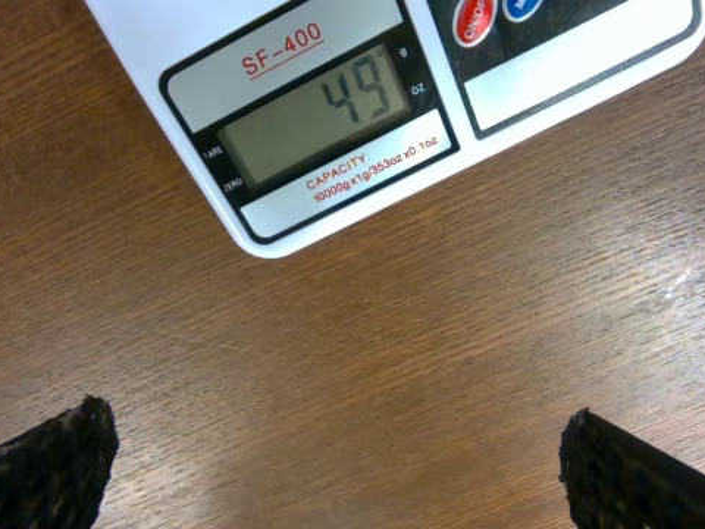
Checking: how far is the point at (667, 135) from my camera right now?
157 millimetres

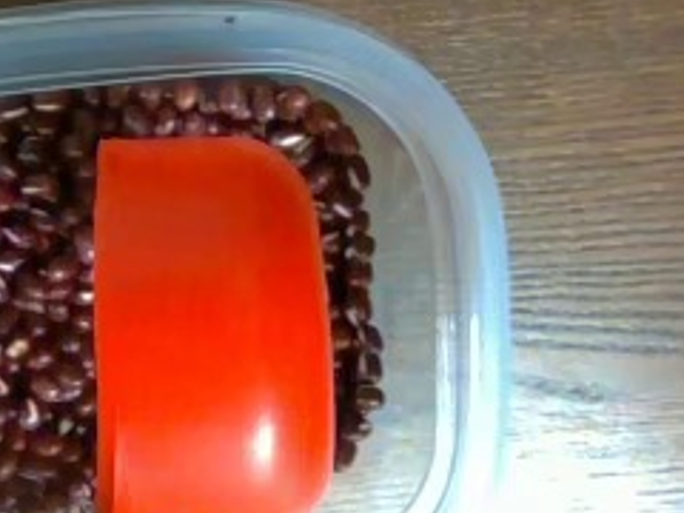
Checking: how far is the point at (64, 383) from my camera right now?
184 millimetres

